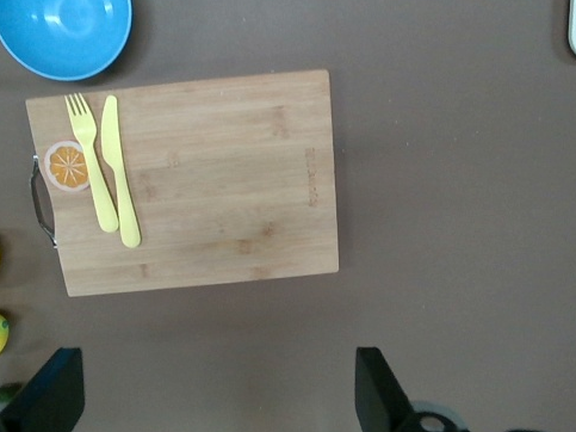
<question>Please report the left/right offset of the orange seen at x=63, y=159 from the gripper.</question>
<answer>Left by 195 mm.</answer>
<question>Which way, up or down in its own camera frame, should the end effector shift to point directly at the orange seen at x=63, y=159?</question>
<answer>Up.</answer>
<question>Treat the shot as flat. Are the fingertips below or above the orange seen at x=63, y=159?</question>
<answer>Below.</answer>
